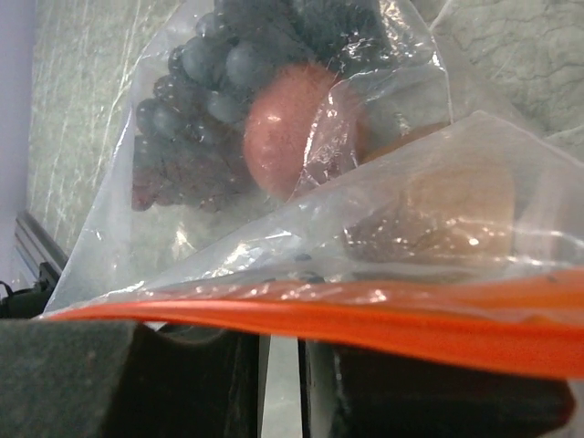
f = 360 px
Say the depth of pixel (x=489, y=83).
[A] 0.275 meters
[B] 0.144 meters
Answer: B
Estimate how far from the lens pixel (x=31, y=96) is.
[A] 0.275 meters
[B] 0.594 meters
Answer: B
Need to know the nearer one: pixel (x=282, y=371) or pixel (x=474, y=43).
[A] pixel (x=282, y=371)
[B] pixel (x=474, y=43)
Answer: B
Tell me the distance from the viewpoint to pixel (x=501, y=69).
[A] 0.406 meters
[B] 0.239 meters
[C] 0.083 meters
[D] 0.141 meters
Answer: D
What's the camera's distance to pixel (x=61, y=202)?
[A] 0.105 meters
[B] 0.231 meters
[C] 0.505 meters
Answer: C
From the camera, how far is pixel (x=96, y=59)?
[A] 0.408 meters
[B] 0.224 meters
Answer: A
Kindly provide the distance between pixel (x=489, y=83) and pixel (x=501, y=69).
Answer: 0.006 meters
